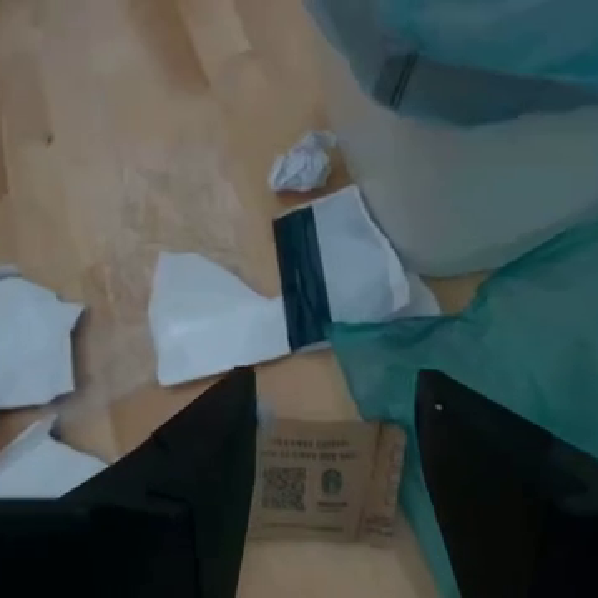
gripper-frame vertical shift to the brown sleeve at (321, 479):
5 inches down.
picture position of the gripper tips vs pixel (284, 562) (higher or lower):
Higher.
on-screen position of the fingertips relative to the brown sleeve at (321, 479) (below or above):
Above.
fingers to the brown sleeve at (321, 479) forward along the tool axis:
5 inches.
